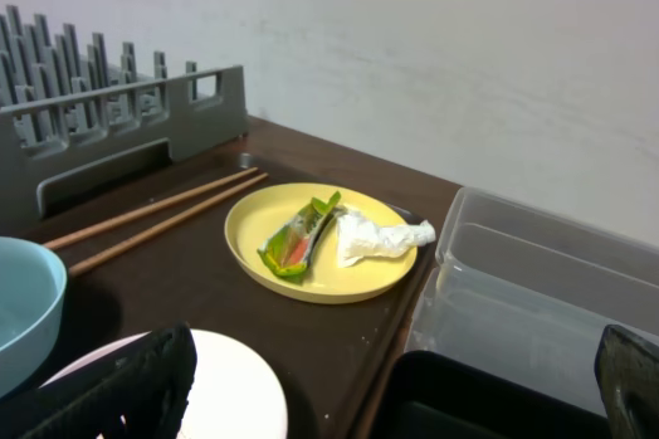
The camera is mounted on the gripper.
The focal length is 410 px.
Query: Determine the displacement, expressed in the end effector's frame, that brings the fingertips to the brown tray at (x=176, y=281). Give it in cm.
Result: left by 17.3 cm, then down by 11.7 cm, then forward by 20.1 cm
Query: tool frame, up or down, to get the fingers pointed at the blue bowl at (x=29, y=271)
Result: down
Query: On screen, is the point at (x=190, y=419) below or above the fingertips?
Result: below
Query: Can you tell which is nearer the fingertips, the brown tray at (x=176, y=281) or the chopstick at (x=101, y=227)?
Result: the brown tray
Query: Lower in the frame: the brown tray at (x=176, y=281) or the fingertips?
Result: the fingertips
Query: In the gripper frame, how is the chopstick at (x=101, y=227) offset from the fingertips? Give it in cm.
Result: left by 25.7 cm, then down by 9.0 cm, then forward by 24.5 cm
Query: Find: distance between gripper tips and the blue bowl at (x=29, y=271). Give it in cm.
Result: approx. 28.7 cm
